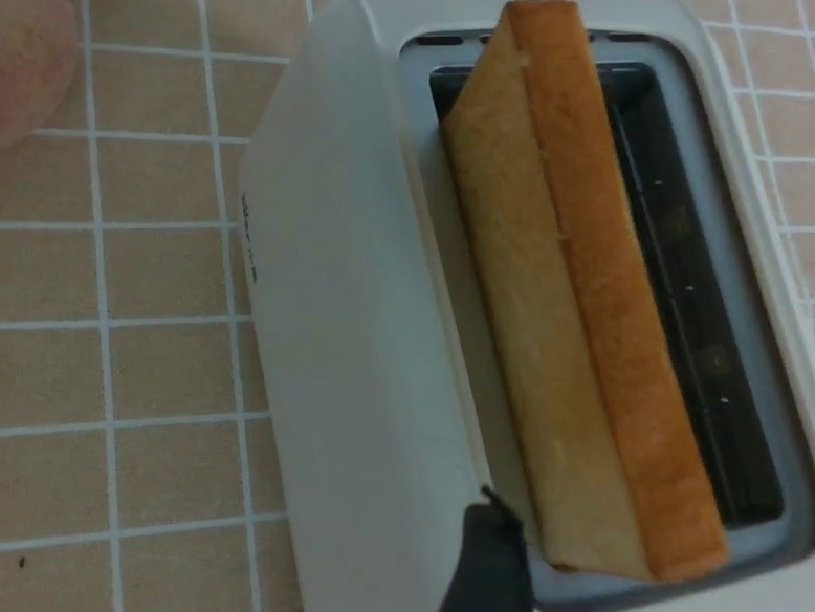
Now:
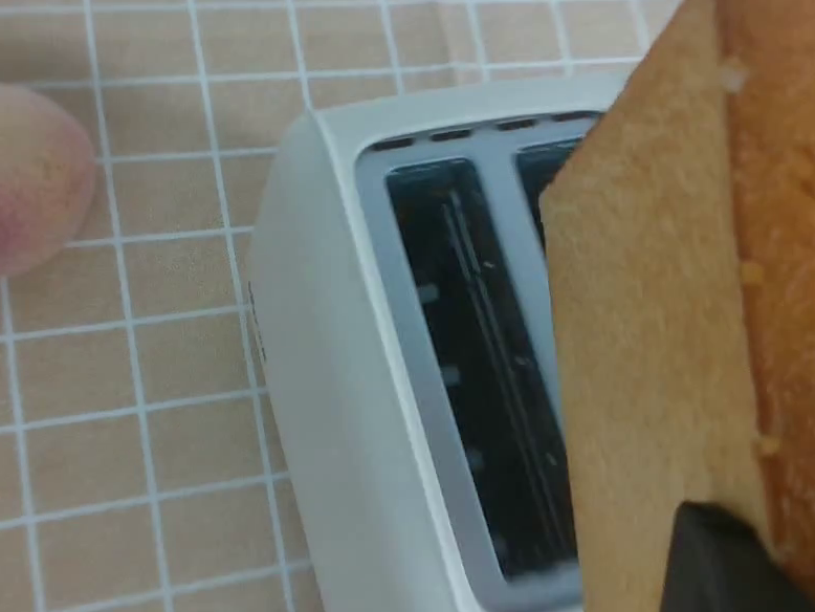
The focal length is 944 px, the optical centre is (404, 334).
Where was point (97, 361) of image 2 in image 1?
[59, 265]
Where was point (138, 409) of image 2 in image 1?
[101, 323]
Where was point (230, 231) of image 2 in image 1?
[218, 140]
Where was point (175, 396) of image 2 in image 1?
[143, 315]
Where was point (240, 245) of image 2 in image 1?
[229, 156]
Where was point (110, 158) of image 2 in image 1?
[91, 44]
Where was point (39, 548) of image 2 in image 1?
out of view
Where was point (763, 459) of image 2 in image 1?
moved
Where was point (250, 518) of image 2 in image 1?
[216, 457]
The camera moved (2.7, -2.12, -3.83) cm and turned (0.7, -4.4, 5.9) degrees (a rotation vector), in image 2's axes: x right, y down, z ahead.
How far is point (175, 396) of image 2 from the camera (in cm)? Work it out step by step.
In image 1: (143, 315)
Lens distortion: small
Without the rotation = (143, 315) rotated by (-0.7, 4.4, -5.9) degrees = (219, 350)
Shift in y = 350 - 396 = -46 px
Pixels from centre = 350 - 334 = 16 px
Depth = (focal length * move down - pixels from centre * move ahead) / shift = (944 * (-2.12) - 16 * (-3.83)) / (-46) = (-2001.28 - (-61.28)) / (-46) = -1940 / (-46) = 42.2 cm
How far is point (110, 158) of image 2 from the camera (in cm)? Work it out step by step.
In image 1: (91, 44)
Lens distortion: small
Without the rotation = (91, 44) rotated by (-0.7, 4.4, -5.9) degrees = (144, 92)
Shift in y = 92 - 158 = -66 px
Pixels from centre = 92 - 334 = -242 px
Depth = (focal length * move down - pixels from centre * move ahead) / shift = (944 * (-2.12) - (-242) * (-3.83)) / (-66) = (-2001.28 - 926.86) / (-66) = -2928.14 / (-66) = 44.4 cm
